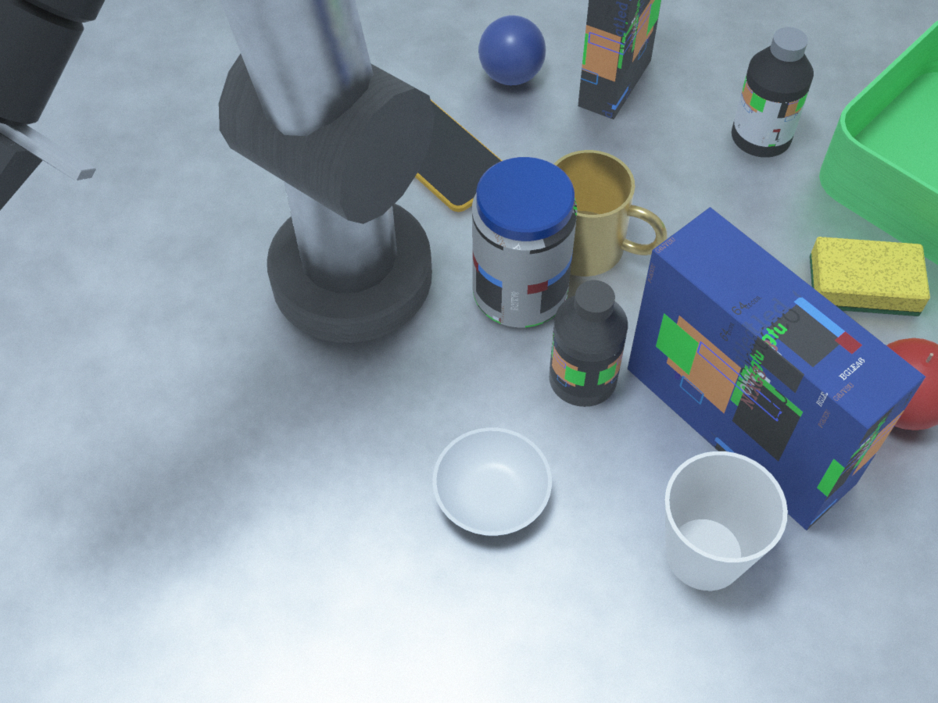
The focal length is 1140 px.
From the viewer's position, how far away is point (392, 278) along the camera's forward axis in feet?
3.185

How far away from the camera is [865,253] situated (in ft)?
3.246

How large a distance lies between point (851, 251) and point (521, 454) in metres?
0.349

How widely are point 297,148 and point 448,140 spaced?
313mm

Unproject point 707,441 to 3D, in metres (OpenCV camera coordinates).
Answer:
(0.194, 0.073, 0.924)

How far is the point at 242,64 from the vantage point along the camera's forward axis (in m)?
0.815

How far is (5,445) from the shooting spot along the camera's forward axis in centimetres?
92.6

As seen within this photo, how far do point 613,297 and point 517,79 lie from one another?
344 mm

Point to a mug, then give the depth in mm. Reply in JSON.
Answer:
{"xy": [602, 195], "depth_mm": 1024}

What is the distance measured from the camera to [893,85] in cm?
108.8

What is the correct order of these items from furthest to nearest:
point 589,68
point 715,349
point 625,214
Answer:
point 589,68, point 625,214, point 715,349

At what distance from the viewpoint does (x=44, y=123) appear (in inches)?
44.03

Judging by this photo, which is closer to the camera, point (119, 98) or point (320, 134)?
point (320, 134)

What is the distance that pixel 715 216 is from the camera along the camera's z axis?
2.745 feet

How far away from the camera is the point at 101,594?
2.814 feet

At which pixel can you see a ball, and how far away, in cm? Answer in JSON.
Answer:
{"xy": [512, 50], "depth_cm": 108.8}

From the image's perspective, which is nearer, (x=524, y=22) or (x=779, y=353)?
(x=779, y=353)

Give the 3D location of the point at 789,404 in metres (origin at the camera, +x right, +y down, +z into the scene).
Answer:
(0.225, 0.037, 0.797)

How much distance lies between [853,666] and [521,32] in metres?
0.639
